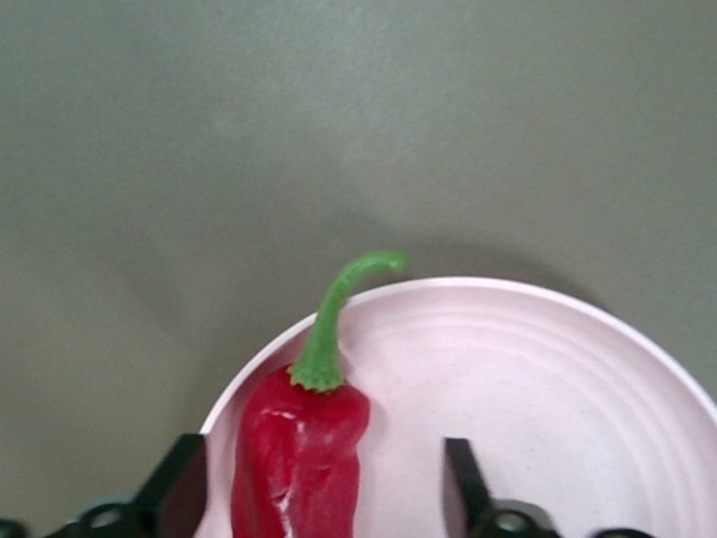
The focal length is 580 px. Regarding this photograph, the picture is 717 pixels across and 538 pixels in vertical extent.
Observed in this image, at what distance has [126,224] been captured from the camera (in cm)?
22.8

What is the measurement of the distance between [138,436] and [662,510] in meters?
0.201

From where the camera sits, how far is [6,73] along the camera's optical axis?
0.752 ft

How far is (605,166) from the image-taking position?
0.677ft

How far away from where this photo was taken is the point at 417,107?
0.213 meters

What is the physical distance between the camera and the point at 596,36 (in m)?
0.204

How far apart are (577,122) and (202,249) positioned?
0.487 ft

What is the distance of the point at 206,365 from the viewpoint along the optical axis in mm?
227

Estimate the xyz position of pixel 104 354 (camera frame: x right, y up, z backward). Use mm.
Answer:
(-103, -35, -232)

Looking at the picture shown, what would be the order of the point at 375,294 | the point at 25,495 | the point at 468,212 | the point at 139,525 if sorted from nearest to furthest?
the point at 139,525 → the point at 375,294 → the point at 468,212 → the point at 25,495

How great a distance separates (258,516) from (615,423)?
12.8 cm

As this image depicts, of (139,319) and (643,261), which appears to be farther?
(139,319)

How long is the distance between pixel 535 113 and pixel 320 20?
87 millimetres

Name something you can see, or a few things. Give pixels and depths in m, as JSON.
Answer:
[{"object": "pink plate", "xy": [594, 396], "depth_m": 0.203}, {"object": "chili", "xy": [297, 491], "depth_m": 0.182}]

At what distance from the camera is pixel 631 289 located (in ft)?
0.681

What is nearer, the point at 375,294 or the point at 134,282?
the point at 375,294

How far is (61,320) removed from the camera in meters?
0.233

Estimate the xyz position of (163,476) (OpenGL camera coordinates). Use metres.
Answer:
(-0.045, -0.048, -0.132)
